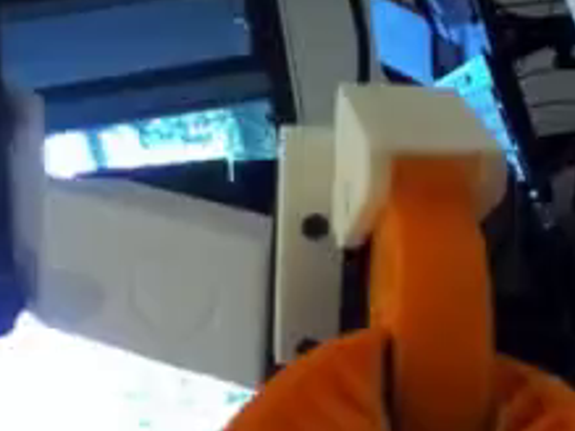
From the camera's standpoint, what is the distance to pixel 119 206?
0.335 metres

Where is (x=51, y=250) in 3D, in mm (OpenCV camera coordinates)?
(-80, 13, 344)

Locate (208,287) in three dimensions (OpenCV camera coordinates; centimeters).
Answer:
(-2.6, 2.4, 32.6)

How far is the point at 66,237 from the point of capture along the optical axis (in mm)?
342

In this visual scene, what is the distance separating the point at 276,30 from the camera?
4337 millimetres

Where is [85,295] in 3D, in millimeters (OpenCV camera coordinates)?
(-68, 28, 342)

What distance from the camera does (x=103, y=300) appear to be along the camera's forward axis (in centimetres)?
34.0

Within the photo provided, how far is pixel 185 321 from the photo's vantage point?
0.330m

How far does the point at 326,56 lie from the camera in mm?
4227

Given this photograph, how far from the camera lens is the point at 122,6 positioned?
453.8 cm

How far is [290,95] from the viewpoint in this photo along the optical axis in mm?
4223

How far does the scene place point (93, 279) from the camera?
34.0 cm
